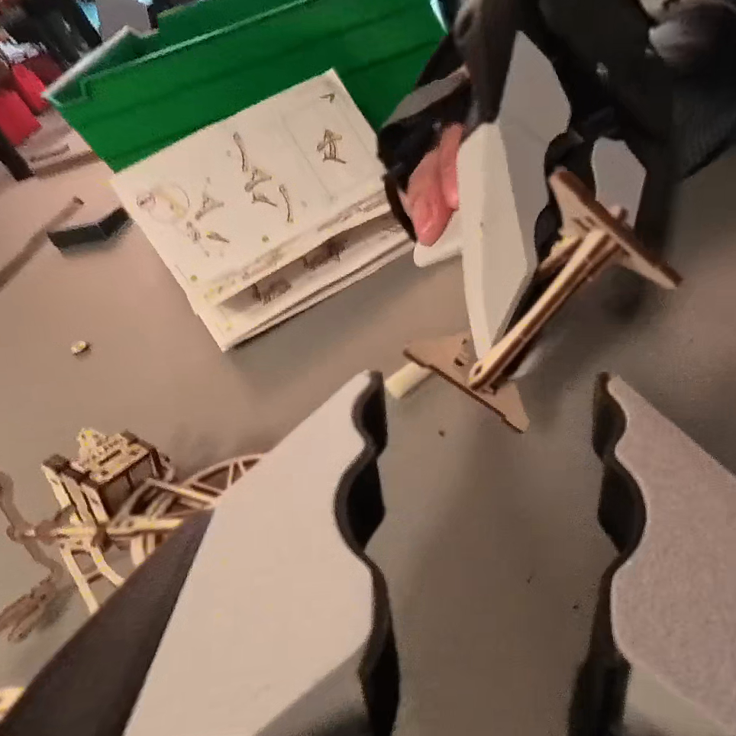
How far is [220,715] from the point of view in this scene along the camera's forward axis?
65mm

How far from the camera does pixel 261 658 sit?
0.07 metres

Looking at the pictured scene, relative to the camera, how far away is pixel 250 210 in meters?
0.44

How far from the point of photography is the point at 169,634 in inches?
3.02

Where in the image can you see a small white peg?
(412, 383)

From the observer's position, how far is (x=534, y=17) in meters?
0.20

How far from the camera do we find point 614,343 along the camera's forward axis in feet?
0.79

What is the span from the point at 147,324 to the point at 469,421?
0.849 feet

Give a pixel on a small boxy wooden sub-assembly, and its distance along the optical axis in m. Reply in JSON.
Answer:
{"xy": [107, 470], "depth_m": 0.244}

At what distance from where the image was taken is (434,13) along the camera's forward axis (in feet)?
1.55

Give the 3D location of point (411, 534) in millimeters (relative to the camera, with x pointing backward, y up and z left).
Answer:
(-211, -59, -17)

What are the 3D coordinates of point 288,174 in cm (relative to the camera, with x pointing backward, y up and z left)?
(-44.2, 12.2, 4.2)

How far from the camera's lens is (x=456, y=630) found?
0.577 feet
